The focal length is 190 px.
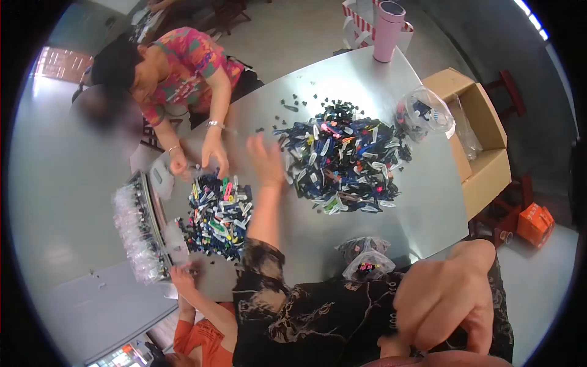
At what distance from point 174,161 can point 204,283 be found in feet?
1.582

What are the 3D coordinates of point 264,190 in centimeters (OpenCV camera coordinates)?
(-8.4, 1.1, 46.1)

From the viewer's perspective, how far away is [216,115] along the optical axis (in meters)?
0.546

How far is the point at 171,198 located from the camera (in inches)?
26.36

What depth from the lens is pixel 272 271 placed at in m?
0.371

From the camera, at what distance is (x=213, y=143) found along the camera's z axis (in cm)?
51.5

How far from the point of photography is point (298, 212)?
0.622 meters

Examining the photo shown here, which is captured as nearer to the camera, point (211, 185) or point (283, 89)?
point (283, 89)

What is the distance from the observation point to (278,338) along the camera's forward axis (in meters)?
0.209

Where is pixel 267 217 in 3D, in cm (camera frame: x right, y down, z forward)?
(-7.4, 7.8, 44.6)

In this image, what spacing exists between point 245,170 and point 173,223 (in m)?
0.438

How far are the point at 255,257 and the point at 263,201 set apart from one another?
0.141m

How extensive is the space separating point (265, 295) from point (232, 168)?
0.460 m

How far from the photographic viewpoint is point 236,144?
612mm

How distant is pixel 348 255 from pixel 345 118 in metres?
0.368

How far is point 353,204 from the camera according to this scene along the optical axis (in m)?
0.495

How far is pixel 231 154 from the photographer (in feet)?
2.055

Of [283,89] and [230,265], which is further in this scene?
[230,265]

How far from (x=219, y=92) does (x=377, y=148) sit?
0.532m

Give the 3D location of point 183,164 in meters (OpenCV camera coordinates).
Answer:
(-0.366, -0.067, 0.519)
